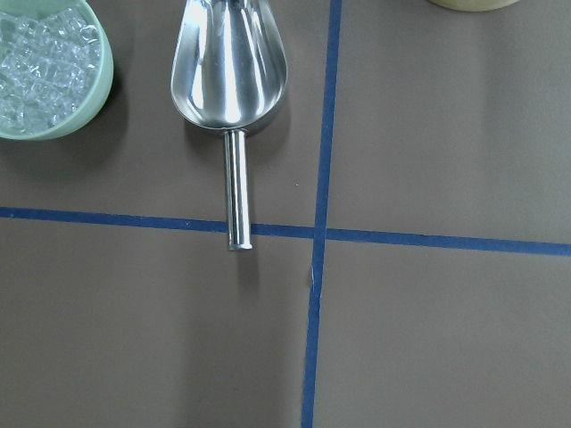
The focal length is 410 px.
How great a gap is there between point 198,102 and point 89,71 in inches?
3.78

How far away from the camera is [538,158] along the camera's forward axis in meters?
0.35

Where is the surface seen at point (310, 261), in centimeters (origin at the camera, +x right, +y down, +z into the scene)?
(2.0, 4.3, 35.8)

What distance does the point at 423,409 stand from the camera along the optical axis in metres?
0.34

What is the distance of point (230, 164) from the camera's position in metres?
0.32

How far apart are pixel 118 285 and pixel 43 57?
0.690 feet

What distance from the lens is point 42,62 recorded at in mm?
357

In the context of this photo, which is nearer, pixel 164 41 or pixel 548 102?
pixel 548 102

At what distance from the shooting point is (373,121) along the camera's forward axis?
362 millimetres

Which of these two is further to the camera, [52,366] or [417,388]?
[52,366]

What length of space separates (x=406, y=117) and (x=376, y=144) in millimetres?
35

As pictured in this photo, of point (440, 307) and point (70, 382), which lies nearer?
point (440, 307)

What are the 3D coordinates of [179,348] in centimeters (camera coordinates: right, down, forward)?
(-9.4, 11.9, 36.2)

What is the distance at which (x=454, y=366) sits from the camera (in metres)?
0.34

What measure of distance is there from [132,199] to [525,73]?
364 millimetres

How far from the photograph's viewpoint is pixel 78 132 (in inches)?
15.20

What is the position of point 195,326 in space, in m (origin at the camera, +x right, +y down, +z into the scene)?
(-0.080, 0.100, 0.362)

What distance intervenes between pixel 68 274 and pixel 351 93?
0.30m

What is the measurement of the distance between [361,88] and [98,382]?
350 mm

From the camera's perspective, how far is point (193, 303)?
1.194 feet

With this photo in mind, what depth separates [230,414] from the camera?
35.3 cm
